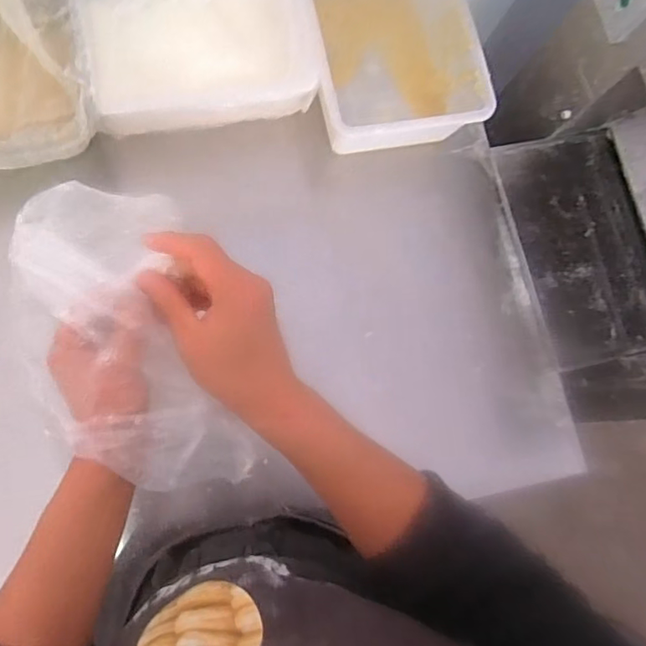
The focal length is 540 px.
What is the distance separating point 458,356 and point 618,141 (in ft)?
1.38

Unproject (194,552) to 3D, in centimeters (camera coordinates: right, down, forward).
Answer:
(-11.8, 20.9, 47.4)

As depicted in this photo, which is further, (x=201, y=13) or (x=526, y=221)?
(x=526, y=221)

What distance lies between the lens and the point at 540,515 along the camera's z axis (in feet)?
5.25

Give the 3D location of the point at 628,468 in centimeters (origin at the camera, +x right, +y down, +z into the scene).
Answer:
(96.5, 47.2, 190.9)

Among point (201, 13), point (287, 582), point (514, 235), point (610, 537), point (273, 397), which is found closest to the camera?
point (287, 582)

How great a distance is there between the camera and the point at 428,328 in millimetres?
808

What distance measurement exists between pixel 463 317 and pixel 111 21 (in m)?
0.64

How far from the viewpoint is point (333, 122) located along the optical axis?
779mm

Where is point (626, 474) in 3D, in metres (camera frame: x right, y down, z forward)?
(0.964, 0.495, 1.922)

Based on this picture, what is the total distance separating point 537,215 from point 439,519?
61.6 cm

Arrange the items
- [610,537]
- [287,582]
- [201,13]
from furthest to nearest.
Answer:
[610,537] → [201,13] → [287,582]

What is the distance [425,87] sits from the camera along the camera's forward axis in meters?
0.86

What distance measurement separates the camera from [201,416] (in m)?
0.39

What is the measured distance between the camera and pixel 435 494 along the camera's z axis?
42.9cm

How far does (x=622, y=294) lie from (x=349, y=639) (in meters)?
0.79

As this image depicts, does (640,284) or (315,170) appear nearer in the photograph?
(315,170)

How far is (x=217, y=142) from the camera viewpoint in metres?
0.79

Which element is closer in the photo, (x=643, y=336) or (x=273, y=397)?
(x=273, y=397)

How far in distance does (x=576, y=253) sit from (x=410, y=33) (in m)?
0.41

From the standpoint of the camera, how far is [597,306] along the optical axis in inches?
34.43

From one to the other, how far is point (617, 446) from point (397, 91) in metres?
1.55

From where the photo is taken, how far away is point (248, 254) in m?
0.77
